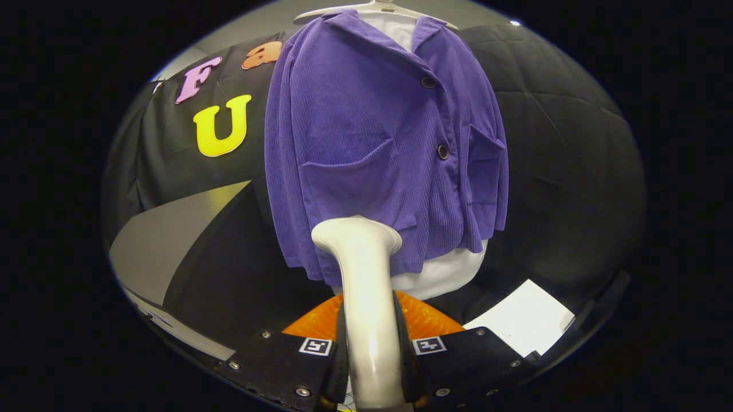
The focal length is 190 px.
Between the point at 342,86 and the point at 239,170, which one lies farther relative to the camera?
the point at 239,170

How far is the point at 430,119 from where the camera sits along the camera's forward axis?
0.708 ft

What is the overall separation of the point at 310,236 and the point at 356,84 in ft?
0.818

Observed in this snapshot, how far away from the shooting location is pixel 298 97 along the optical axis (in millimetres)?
180

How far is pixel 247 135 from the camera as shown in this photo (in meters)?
0.615

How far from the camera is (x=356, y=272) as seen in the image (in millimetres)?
129

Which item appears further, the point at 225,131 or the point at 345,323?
the point at 225,131

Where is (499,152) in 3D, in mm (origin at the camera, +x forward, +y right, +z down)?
(236, 205, -112)

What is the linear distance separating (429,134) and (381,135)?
0.065 meters

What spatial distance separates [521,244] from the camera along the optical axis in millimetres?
564

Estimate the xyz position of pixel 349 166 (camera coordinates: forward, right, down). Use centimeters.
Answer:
(21.8, -2.6, -6.4)

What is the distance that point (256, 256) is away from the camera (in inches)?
10.50

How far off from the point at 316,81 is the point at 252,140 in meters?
0.657

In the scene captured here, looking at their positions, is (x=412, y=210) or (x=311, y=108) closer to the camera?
(x=311, y=108)

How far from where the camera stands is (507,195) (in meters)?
0.310

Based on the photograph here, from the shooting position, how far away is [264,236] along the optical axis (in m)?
0.320

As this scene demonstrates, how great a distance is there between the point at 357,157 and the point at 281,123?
0.116 m

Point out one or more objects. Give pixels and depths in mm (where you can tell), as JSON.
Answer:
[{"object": "purple corduroy jacket", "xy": [366, 143], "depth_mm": 222}, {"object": "white plastic garment steamer", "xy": [362, 269], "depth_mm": 131}, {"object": "hanger", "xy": [374, 4]}, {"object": "black cloth wall", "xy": [566, 171]}]
